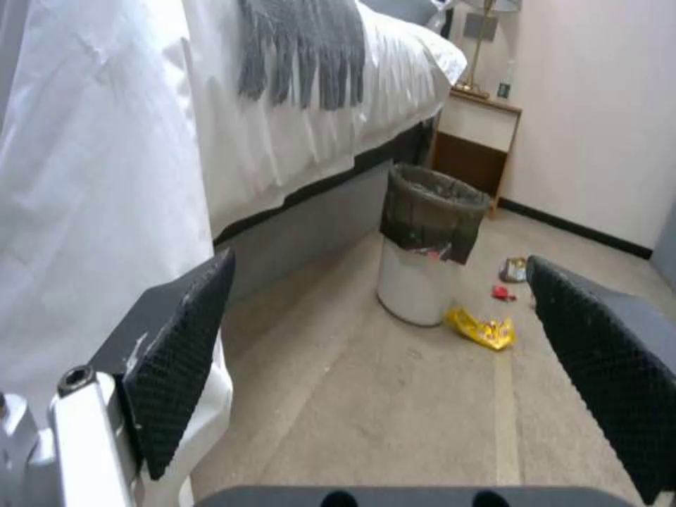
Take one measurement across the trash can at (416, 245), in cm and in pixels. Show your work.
Actual size: about 19.9 cm
Edges: (383, 235), (467, 260)
Apparent size = sqrt((467 - 383)^2 + (260 - 235)^2) = 88 px
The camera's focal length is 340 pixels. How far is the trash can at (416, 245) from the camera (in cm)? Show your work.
Depth = focal length * actual size / apparent size = 340 * 19.9 / 88 = 76.9 cm
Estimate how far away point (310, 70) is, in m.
0.59
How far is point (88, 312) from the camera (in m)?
0.30
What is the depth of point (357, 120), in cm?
82.2
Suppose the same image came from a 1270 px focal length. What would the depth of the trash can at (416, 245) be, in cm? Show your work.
Depth = focal length * actual size / apparent size = 1270 * 19.9 / 88 = 287.2 cm
